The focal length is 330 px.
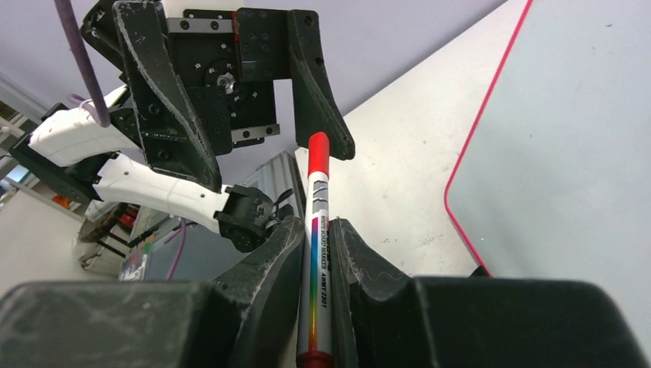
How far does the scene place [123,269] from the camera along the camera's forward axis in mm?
895

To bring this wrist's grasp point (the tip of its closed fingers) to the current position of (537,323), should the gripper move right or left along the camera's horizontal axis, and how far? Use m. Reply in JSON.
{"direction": "right", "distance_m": 0.022}

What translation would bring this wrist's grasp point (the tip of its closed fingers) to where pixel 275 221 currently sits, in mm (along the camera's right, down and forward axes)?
(-76, 46, 406)

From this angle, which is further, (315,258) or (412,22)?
(412,22)

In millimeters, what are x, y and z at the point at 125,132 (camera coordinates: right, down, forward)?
(-216, -56, 362)

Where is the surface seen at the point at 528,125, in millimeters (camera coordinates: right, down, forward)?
(188, -53, 302)

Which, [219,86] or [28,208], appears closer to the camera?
[219,86]

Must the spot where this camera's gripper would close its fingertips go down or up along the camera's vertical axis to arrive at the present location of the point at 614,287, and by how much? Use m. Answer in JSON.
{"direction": "down", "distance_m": 0.049}

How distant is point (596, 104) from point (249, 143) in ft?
0.862

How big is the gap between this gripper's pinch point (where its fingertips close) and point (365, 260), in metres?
0.059

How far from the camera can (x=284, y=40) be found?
0.249m

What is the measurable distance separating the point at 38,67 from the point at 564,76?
0.780m

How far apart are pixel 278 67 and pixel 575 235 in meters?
0.250

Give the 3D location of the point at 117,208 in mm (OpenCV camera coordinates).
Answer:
(-1053, 126, 1690)

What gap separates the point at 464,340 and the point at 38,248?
2901 mm

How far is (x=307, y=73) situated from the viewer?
9.16 inches

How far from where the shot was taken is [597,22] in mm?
248

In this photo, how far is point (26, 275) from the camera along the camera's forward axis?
2035 millimetres

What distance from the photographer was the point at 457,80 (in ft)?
2.024

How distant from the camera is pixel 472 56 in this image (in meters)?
0.635

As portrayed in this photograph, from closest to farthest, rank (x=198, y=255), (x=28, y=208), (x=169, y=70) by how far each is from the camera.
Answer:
1. (x=169, y=70)
2. (x=198, y=255)
3. (x=28, y=208)

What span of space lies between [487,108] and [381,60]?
1.313 feet

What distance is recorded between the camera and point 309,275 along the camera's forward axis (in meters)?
0.109

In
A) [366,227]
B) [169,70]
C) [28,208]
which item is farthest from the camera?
[28,208]

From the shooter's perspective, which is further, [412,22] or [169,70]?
[412,22]

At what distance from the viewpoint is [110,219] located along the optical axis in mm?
1697

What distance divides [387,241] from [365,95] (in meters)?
0.396
